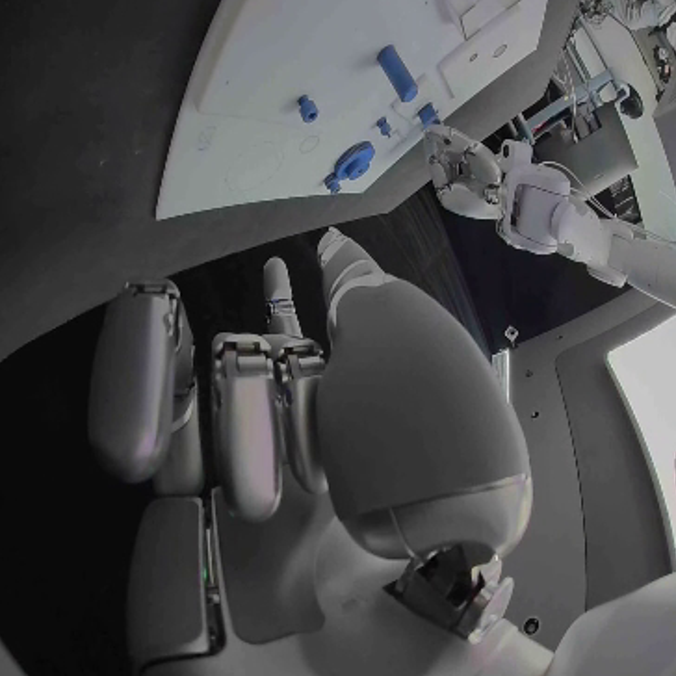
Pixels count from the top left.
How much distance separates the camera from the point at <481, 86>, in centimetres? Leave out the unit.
26
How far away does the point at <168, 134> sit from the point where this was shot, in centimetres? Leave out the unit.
12
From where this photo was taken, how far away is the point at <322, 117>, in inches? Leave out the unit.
7
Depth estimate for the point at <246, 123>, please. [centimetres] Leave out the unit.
15
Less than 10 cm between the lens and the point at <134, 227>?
No.
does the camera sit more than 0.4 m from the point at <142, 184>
No.
